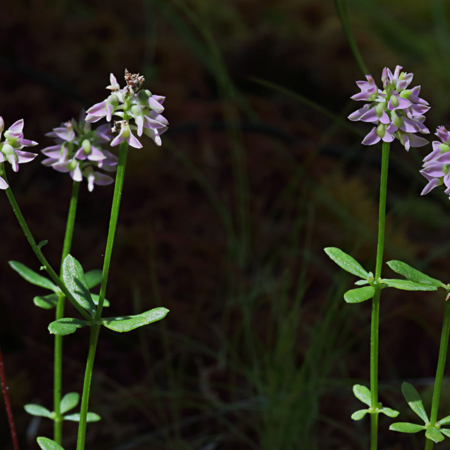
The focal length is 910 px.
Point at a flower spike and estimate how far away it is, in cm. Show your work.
Location: (392, 109)
Edges: (368, 75), (417, 146)
Span in pixels = √((417 − 368)² + (146 − 75)²) = 86 px
Physical span ≈ 1.4 cm
Depth = focal length × physical span / span in pixels = 910 × 1.4 / 86 = 14.8 cm
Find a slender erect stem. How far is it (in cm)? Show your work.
Location: (42, 256)
Edges: (3, 175), (86, 318)
Span in pixels = √((86 − 3)² + (318 − 175)²) = 165 px
Physical span ≈ 2.6 cm
Depth = focal length × physical span / span in pixels = 910 × 2.6 / 165 = 14.3 cm
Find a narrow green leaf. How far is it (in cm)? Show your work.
Location: (134, 320)
Edges: (104, 325), (169, 310)
Span in pixels = √((169 − 104)² + (325 − 310)²) = 67 px
Physical span ≈ 1.1 cm
Depth = focal length × physical span / span in pixels = 910 × 1.1 / 67 = 14.9 cm
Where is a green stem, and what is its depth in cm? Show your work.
Location: (112, 222)
Edges: (97, 318), (124, 139)
Span in pixels = √((124 − 97)² + (318 − 139)²) = 181 px
Physical span ≈ 2.9 cm
Depth = focal length × physical span / span in pixels = 910 × 2.9 / 181 = 14.6 cm
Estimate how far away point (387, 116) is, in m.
0.149
